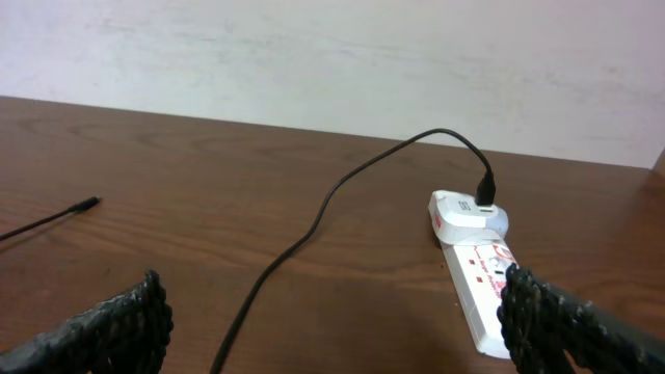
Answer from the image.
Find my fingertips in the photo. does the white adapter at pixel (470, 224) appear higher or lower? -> The white adapter at pixel (470, 224) is higher in the photo.
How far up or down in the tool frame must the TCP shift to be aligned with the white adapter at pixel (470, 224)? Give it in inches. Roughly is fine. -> You'd move 4 inches down.
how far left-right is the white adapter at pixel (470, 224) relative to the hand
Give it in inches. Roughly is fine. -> Should be 5 inches to the right.
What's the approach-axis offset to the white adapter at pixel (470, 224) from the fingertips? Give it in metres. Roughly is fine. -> The white adapter at pixel (470, 224): 0.21 metres.
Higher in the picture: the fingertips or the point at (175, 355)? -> In the picture, the fingertips appear higher than the point at (175, 355).
